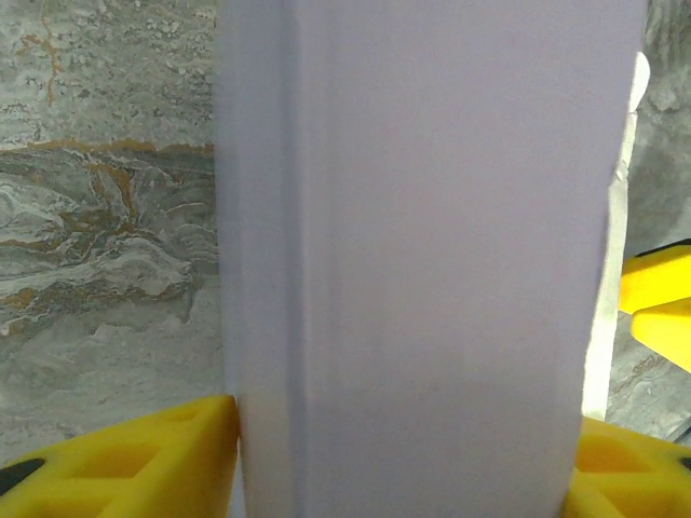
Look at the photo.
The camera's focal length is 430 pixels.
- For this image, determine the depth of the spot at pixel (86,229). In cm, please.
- approximately 14.4 centimeters
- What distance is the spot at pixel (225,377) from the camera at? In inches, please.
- approximately 6.8 inches
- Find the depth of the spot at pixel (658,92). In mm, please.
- approximately 287 millimeters
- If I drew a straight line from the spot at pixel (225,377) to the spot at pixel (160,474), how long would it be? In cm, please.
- approximately 11.6 centimeters
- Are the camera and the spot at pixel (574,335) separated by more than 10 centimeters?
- no
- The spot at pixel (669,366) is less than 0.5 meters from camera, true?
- yes
